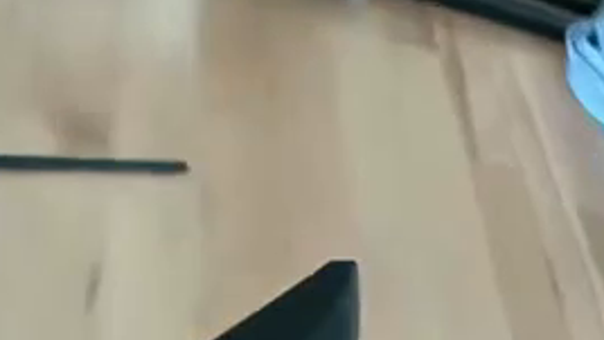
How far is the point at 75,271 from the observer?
1.205 feet

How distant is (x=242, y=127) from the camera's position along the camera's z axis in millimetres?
456

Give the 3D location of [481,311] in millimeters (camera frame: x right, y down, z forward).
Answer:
(110, 87, 439)

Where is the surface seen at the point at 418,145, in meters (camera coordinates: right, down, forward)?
(0.082, -0.017, 0.506)

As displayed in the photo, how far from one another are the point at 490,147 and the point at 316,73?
0.458ft

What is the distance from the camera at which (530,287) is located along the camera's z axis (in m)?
0.467

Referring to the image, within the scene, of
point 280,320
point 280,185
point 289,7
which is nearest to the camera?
point 280,320

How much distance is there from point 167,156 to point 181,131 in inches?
0.81

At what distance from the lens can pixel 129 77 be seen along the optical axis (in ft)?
1.469

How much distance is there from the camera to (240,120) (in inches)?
18.03

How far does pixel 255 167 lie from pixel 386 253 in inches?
3.64

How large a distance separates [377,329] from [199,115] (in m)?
0.163

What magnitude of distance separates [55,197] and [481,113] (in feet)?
1.020

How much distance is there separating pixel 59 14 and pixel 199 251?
0.168 m

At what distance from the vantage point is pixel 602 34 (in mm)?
579

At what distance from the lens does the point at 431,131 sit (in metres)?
0.519

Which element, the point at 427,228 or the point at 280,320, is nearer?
the point at 280,320

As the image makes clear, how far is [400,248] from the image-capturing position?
44.5 centimetres

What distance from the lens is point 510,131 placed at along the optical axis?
553 mm

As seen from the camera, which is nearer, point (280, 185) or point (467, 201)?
point (280, 185)

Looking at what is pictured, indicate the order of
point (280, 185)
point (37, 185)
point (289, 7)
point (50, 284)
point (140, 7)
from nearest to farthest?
point (50, 284)
point (37, 185)
point (280, 185)
point (140, 7)
point (289, 7)

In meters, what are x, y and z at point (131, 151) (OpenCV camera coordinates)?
(-0.089, -0.010, 0.418)

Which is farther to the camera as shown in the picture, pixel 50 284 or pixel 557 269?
pixel 557 269
